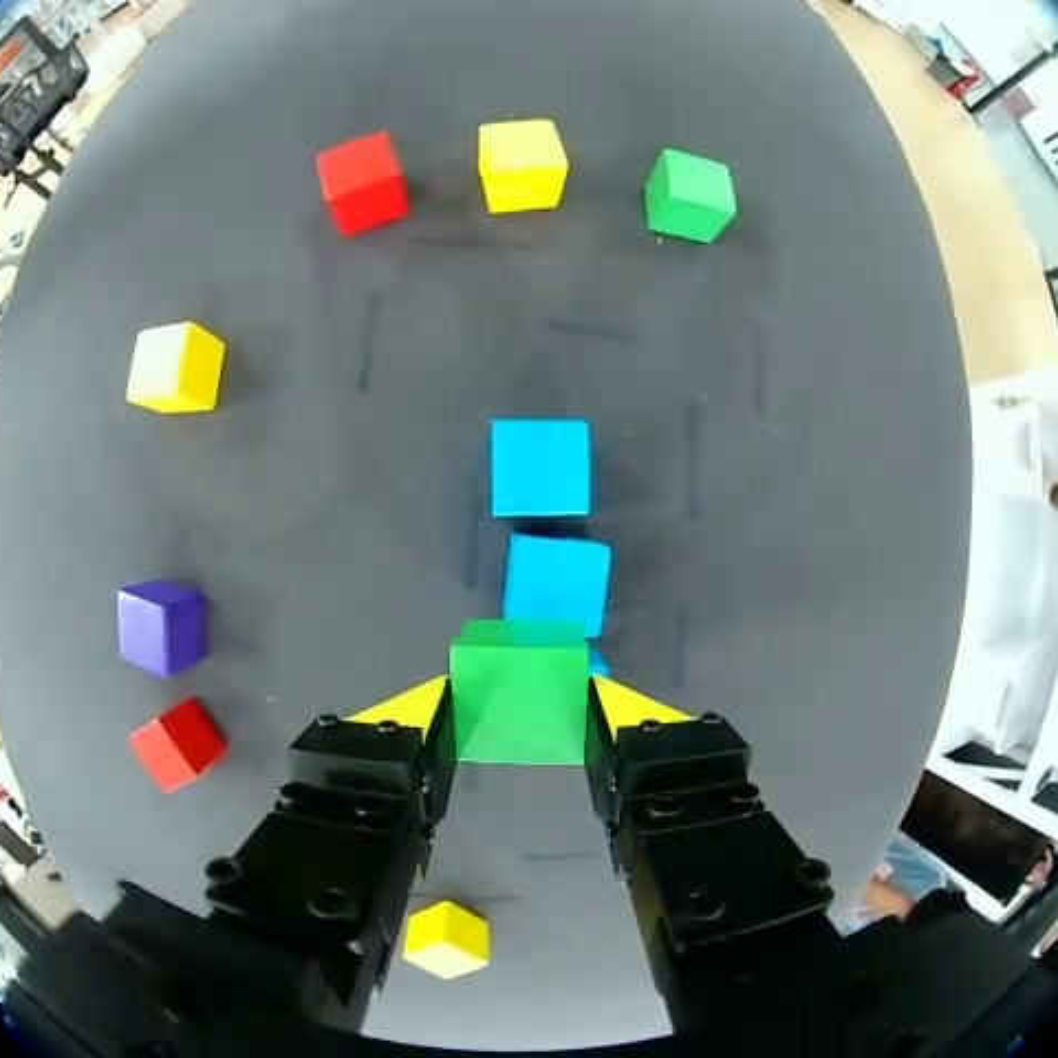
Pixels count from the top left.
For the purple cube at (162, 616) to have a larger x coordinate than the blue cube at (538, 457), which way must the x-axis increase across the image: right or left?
Left

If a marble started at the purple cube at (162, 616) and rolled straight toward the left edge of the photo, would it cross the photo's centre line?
No

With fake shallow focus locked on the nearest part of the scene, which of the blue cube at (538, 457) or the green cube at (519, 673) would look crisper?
The green cube

